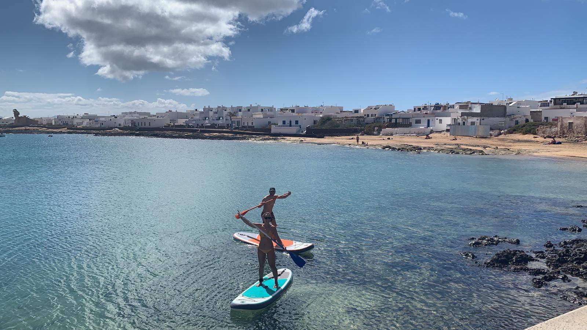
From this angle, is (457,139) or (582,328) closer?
(582,328)

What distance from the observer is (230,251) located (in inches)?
637

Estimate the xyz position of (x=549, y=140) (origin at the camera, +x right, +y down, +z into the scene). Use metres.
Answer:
(42.06, -4.06, 62.59)

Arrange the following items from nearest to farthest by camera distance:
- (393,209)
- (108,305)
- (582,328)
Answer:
1. (582,328)
2. (108,305)
3. (393,209)

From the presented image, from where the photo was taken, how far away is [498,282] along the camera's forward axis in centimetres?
1318

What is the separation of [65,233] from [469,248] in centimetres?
1925

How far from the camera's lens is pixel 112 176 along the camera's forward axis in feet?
130

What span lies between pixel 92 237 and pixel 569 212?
2659cm

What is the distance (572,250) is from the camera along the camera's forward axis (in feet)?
50.2

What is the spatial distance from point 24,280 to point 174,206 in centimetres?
1182

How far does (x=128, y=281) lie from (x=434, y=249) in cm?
1223

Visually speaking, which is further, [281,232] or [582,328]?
[281,232]

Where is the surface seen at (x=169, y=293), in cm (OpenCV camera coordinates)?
(-403, 418, 1237)

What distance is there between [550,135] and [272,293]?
70.6 meters

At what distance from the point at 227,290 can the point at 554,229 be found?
54.5 feet

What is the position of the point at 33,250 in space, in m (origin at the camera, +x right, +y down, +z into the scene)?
(-11.33, 3.71, 16.59)

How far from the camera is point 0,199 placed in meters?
28.0

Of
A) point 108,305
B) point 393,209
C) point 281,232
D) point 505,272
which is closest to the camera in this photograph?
point 108,305

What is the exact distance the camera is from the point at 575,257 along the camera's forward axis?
14641 mm

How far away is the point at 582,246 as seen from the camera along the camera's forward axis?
1572 centimetres

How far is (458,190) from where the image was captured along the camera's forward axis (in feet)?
99.1

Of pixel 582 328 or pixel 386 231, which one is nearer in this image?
pixel 582 328

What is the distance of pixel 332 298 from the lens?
12.0m
